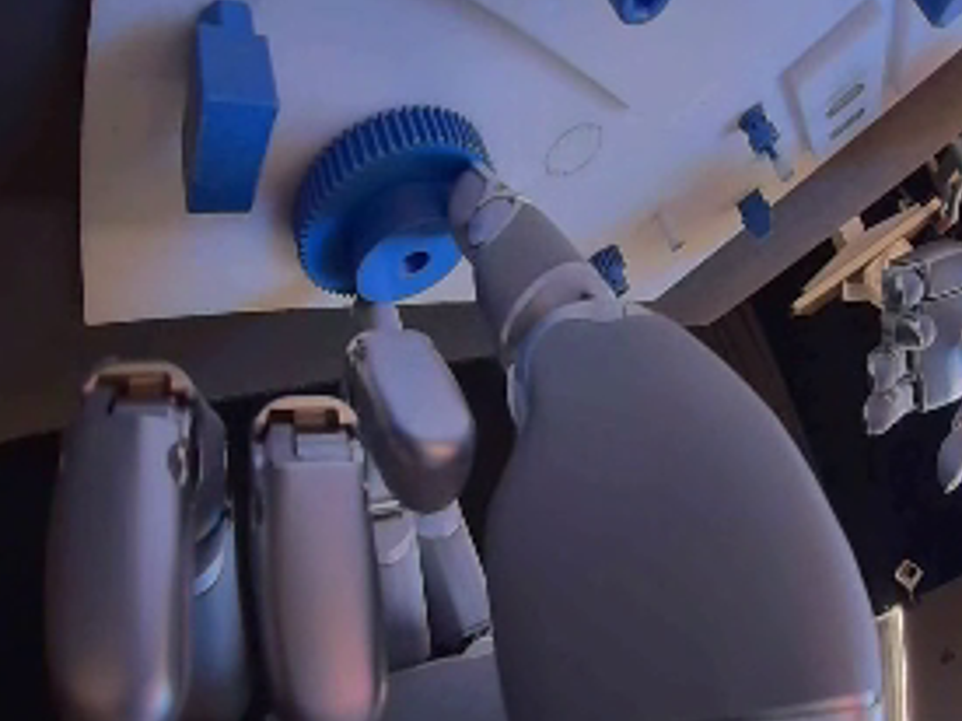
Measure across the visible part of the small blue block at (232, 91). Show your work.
Real span ~ 3.0 cm
Opposite edges: (219, 211), (243, 6)
Apparent span = sqrt((243 - 219)**2 + (211 - 6)**2) = 206 px
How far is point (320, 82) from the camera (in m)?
0.091
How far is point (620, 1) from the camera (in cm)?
7.3
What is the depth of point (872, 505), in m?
2.169
